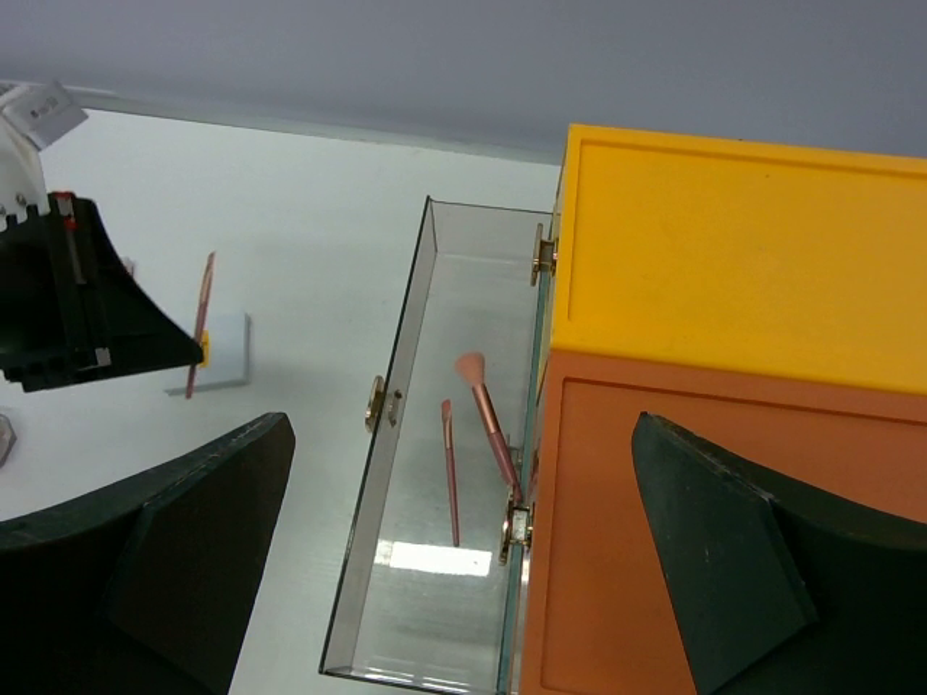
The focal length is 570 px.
Forward distance along the tool axis, fingertips to the drawer @ [426, 614]? Tell me briefly. 4.9 cm along the approach axis.
From the jaws, how far left or right is the brush @ [471, 365]? Tell me briefly. Looks like 0.9 cm to the right.
How far must I push the gripper forward so the fingertips line up with the brush @ [471, 365]? Tell me briefly. The brush @ [471, 365]: 19.2 cm.
Sideways move to line up with the drawer @ [426, 614], please. Tell me briefly. Best guess: 2.5 cm to the left.
